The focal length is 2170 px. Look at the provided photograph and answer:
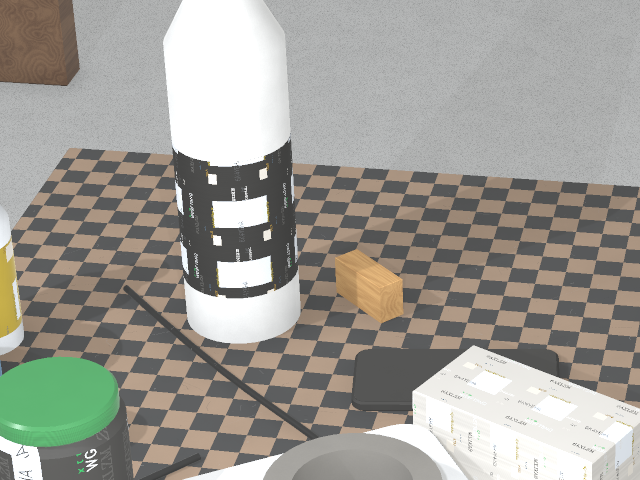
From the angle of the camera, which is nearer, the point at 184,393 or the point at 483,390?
the point at 483,390

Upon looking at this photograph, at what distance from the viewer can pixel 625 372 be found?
5.201 feet

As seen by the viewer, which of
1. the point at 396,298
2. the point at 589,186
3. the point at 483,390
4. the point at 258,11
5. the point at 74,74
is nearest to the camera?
the point at 483,390

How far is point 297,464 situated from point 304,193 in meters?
0.518

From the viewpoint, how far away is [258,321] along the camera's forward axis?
5.364ft

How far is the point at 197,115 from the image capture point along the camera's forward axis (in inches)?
61.09

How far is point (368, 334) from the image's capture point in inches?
64.78

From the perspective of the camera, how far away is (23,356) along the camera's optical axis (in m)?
1.640

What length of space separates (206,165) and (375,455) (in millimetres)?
301

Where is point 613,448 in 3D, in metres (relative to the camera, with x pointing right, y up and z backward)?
(0.186, -0.132, -1.375)

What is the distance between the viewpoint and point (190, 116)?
155.6 centimetres

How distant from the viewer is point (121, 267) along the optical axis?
1749mm

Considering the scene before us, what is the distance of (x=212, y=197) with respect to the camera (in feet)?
5.190

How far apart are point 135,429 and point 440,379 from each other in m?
0.240

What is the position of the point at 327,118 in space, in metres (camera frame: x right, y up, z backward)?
(0.013, 0.209, -3.737)

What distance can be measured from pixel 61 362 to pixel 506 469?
296mm

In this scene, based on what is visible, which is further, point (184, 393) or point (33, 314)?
point (33, 314)

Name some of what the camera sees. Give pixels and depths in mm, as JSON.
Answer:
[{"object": "block", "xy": [369, 286], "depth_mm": 1654}]
